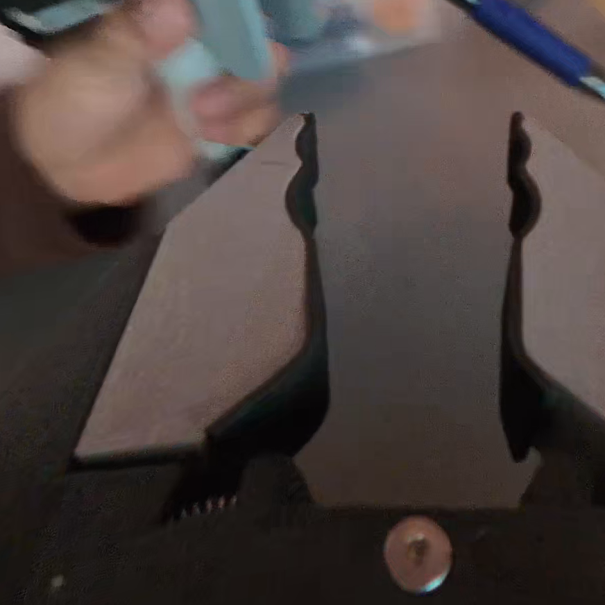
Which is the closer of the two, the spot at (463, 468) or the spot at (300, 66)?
the spot at (463, 468)
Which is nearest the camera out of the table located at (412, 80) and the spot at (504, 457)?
the spot at (504, 457)
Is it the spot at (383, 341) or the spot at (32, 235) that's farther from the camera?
the spot at (32, 235)
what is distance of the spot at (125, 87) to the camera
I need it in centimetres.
~22.8 cm
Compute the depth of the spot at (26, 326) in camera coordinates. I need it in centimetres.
~31.5 cm
